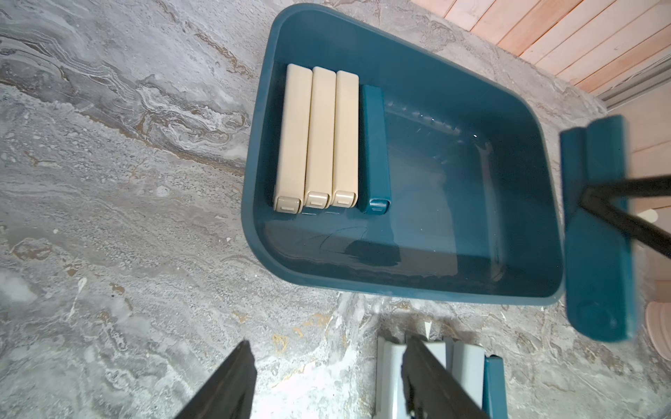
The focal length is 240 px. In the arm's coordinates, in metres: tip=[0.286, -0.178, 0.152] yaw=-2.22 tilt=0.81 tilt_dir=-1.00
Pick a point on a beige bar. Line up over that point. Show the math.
Beige bar: at (290, 185)
Going straight down, the gripper lands at: (281, 311)
Error right in the image ≈ -0.001 m
Error up in the image ≈ 0.104 m
Image right, in the arm's axes = (cos(yaw), sin(yaw)) = (cos(-2.22), sin(-2.22)) = (-0.605, -0.797)
Image up, in the arm's axes = (-sin(yaw), cos(yaw)) = (0.797, -0.605)
Move = error right · image right + error up · image up = -0.001 · (-0.605, -0.797) + 0.104 · (0.797, -0.605) = (0.083, -0.062) m
Target = tip + move = (0.286, -0.178) + (0.083, -0.062) = (0.369, -0.240) m
Distance to move = √(0.083² + (-0.062)²) = 0.104 m
Already lined up (within 0.02 m)? 0.104 ≥ 0.02, so no
